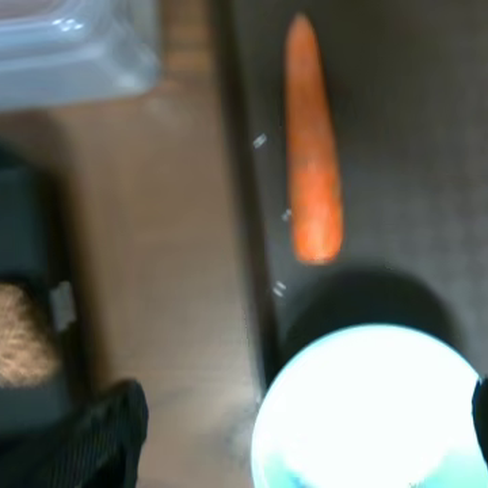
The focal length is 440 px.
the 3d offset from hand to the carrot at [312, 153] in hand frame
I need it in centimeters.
0.1 cm right, 1.3 cm up, 16.0 cm forward
